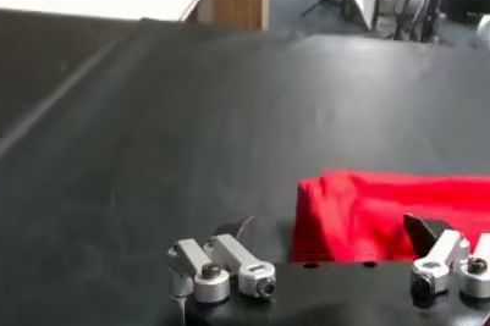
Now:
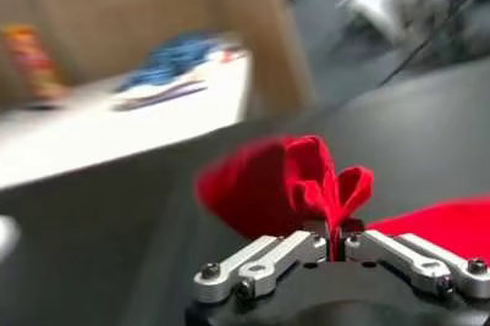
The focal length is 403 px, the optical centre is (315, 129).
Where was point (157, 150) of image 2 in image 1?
[73, 17]
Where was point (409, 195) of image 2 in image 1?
[336, 137]
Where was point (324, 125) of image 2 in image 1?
[270, 49]
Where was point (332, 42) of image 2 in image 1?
[304, 5]
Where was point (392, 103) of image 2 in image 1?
[348, 52]
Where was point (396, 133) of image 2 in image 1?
[342, 79]
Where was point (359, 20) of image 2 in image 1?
out of view
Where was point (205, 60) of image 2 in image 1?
out of view
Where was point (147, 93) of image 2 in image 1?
out of view
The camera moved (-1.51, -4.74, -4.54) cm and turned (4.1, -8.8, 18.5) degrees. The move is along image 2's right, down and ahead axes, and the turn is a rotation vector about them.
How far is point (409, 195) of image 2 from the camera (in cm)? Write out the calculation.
Same point in image 1: (336, 137)
Lens distortion: small
Without the rotation = (336, 137) rotated by (-4.1, 8.8, -18.5) degrees = (404, 149)
Parallax in y = 149 - 195 = -46 px
Pixels from centre = 149 - 129 = 20 px
Depth = (focal length * move down - pixels from centre * move ahead) / parallax = (403 * (-4.74) - 20 * (-4.54)) / (-46) = (-1910.22 - (-90.8)) / (-46) = -1819.42 / (-46) = 39.6 cm
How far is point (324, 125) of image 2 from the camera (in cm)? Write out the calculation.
Same point in image 1: (270, 49)
Lens distortion: small
Without the rotation = (270, 49) rotated by (-4.1, 8.8, -18.5) degrees = (313, 87)
Parallax in y = 87 - 125 = -38 px
Pixels from centre = 87 - 129 = -42 px
Depth = (focal length * move down - pixels from centre * move ahead) / parallax = (403 * (-4.74) - (-42) * (-4.54)) / (-38) = (-1910.22 - 190.68) / (-38) = -2100.9 / (-38) = 55.3 cm
